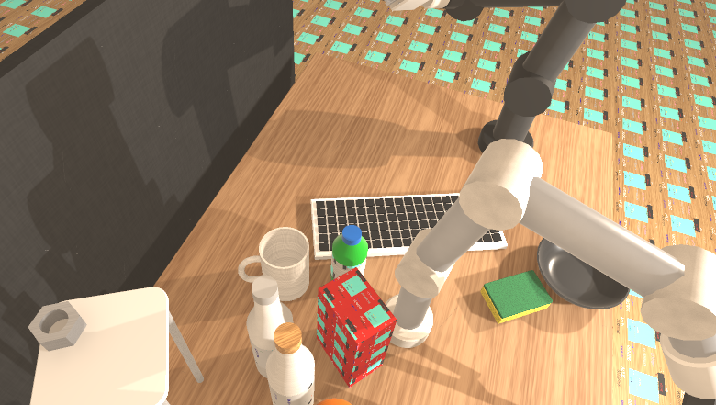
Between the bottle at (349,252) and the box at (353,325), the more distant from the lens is the bottle.
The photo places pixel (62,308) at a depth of 18.5 in.
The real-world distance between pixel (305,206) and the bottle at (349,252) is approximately 8.4 in.
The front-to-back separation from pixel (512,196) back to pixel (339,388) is 11.1 in.
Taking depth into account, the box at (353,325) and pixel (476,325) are 11.3 in apart.
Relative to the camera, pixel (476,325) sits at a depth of 31.5 in.
